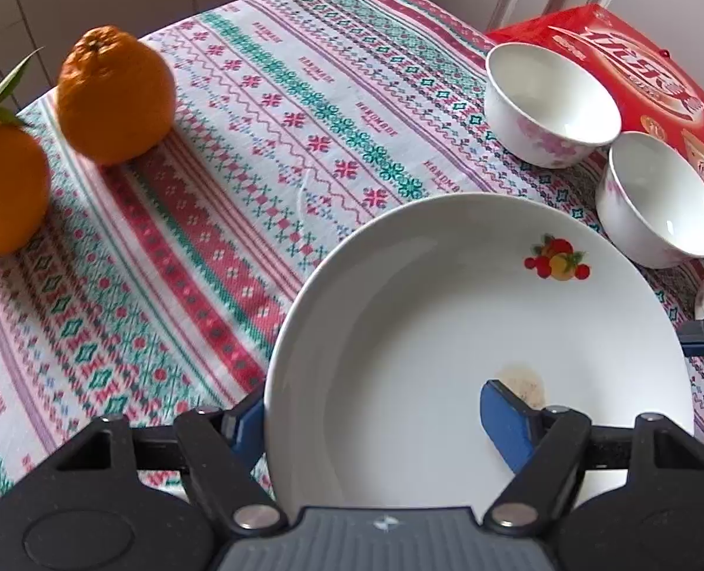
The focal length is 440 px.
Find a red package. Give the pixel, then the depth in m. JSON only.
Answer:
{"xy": [656, 66], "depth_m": 0.444}

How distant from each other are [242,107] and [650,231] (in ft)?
0.960

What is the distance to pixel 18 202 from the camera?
19.9cm

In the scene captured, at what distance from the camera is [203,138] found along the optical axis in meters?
0.278

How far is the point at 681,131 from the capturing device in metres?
0.391

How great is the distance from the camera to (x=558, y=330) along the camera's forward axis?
0.571 feet

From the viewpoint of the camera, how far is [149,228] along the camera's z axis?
246mm

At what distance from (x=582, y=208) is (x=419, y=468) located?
24.7 centimetres

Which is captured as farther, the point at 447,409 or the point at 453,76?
the point at 453,76

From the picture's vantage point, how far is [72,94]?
19.5cm

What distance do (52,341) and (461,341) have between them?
0.724ft

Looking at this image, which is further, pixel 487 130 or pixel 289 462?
pixel 487 130

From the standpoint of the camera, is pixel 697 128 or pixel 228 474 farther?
pixel 697 128

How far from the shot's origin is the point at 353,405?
147 millimetres

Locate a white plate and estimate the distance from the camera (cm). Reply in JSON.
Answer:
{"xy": [450, 313], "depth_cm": 17.0}

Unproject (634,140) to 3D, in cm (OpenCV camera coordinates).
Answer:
(21.1, -11.1, 26.8)

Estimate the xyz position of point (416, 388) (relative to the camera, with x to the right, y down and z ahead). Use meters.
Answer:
(0.023, 0.038, 0.156)

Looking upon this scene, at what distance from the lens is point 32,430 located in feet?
0.613

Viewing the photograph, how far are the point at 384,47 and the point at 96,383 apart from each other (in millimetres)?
343
